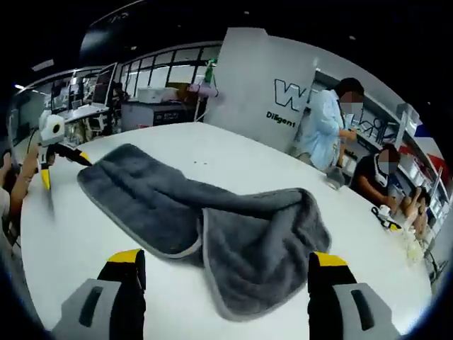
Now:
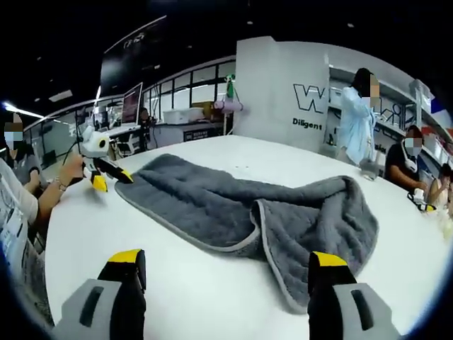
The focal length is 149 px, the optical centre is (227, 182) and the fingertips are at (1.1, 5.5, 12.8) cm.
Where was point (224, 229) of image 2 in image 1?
[171, 235]
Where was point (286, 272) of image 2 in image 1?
[223, 283]
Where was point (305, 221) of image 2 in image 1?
[251, 233]
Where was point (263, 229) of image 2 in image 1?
[204, 240]
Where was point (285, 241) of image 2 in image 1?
[226, 253]
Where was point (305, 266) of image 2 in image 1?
[244, 279]
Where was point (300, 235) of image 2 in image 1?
[243, 247]
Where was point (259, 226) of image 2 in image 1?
[201, 237]
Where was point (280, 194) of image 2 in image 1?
[229, 202]
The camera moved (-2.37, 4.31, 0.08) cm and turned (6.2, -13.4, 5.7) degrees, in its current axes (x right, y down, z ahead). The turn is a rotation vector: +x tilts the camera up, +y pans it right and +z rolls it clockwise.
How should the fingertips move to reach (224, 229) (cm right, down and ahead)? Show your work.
Match in image 1: (171, 235)
Lens distortion: too large to triangulate
Depth ~ 21.7 cm
Right of the camera ~ -0.4 cm
Down from the camera ~ 7.1 cm
Offset = (right, down, depth) - fingertips = (-0.4, 7.1, 21.7) - (1.1, 5.5, 12.8) = (-1.5, 1.6, 8.9) cm
Between the fingers? no
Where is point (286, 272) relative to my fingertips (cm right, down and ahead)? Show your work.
Match in image 1: (223, 283)
Lens distortion: too large to triangulate
Depth ~ 14.7 cm
Right of the camera ~ 7.2 cm
Down from the camera ~ 10.9 cm
Offset = (right, down, depth) - fingertips = (7.2, 10.9, 14.7) - (1.1, 5.5, 12.8) = (6.1, 5.4, 1.9) cm
Between the fingers? no
